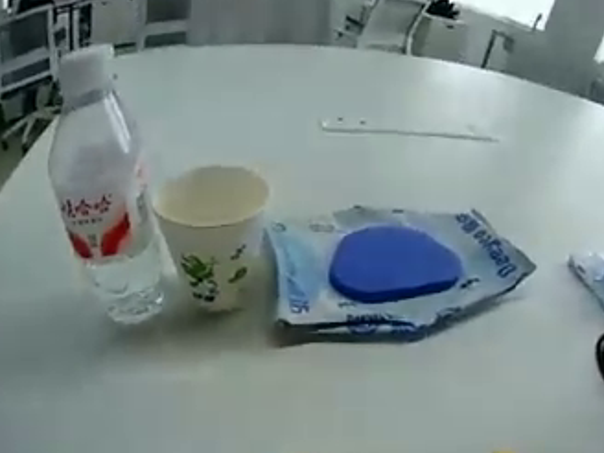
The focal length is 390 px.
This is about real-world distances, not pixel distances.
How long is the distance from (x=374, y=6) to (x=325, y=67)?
182.9 cm

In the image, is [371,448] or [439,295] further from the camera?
[439,295]

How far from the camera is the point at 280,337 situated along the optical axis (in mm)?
250

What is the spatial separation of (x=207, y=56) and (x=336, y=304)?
79.8cm

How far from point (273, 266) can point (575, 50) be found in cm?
325.2

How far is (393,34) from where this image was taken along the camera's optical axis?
2.44m

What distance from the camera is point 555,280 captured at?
309 millimetres

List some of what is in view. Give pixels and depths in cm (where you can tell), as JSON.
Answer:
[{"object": "clear water bottle", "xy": [104, 203]}, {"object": "paper cup", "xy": [214, 234], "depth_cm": 21.6}, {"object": "white table", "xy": [415, 91], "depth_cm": 73.6}, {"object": "flat blue pouch", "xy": [396, 269], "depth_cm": 28.9}, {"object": "thin white strip", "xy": [407, 129], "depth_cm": 55.4}]

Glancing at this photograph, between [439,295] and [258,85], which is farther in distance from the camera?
[258,85]

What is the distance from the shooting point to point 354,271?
0.28 m

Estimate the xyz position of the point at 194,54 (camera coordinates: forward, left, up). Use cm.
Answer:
(88.2, 29.0, 42.7)

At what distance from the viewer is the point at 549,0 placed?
2.54 metres

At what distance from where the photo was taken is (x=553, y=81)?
153.8 centimetres

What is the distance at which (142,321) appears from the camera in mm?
255

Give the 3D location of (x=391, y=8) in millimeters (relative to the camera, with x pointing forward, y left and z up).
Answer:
(2272, -482, 1480)

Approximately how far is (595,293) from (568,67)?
5.770 ft

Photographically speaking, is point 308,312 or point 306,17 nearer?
point 308,312

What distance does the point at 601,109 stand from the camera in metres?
1.14
